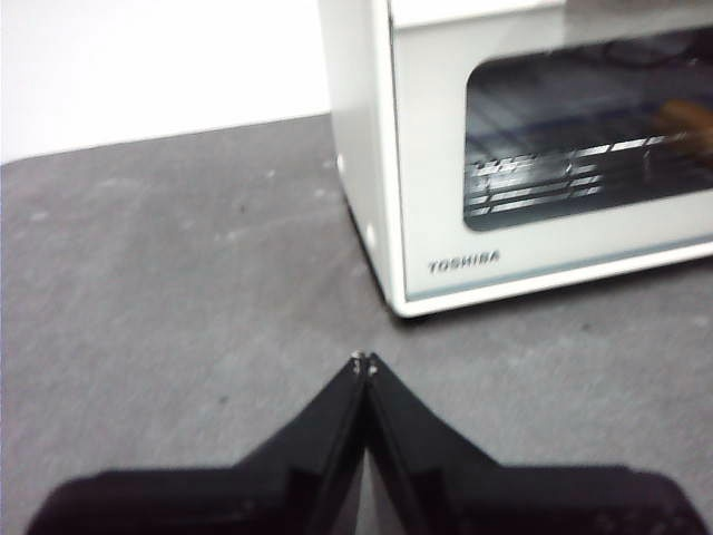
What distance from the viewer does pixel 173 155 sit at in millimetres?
621

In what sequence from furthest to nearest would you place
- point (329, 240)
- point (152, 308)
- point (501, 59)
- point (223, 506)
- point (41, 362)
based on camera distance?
1. point (329, 240)
2. point (152, 308)
3. point (41, 362)
4. point (501, 59)
5. point (223, 506)

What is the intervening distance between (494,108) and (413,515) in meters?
0.20

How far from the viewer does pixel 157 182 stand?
1.821 ft

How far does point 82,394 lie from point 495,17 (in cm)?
29.0

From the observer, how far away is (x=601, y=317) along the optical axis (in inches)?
12.04

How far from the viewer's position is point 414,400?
4.03 inches

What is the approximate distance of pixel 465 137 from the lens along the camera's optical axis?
0.24m

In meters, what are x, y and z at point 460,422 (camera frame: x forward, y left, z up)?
(0.251, -0.047, -0.077)

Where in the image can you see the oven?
(524, 156)

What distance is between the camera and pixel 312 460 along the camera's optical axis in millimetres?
80

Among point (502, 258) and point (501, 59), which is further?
point (502, 258)

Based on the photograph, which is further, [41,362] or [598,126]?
[41,362]

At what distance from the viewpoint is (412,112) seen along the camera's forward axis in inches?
8.94

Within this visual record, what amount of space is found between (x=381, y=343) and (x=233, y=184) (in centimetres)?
29.9

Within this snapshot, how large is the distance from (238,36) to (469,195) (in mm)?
510

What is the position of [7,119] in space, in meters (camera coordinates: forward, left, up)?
(0.642, 0.454, 0.189)

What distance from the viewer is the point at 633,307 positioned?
0.31 m
